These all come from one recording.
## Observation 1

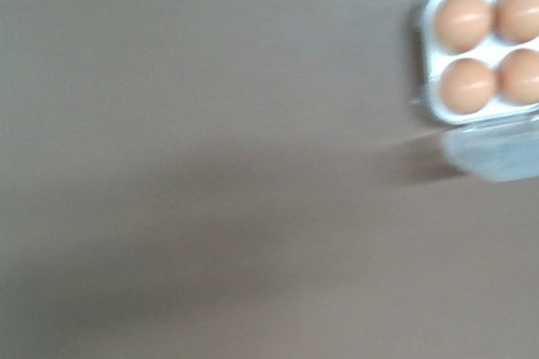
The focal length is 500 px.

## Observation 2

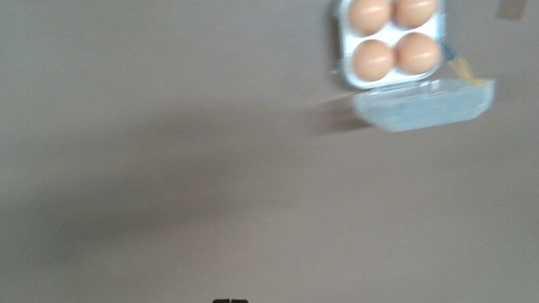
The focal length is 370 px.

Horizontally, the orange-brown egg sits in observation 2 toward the right.
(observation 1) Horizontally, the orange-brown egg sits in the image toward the right.
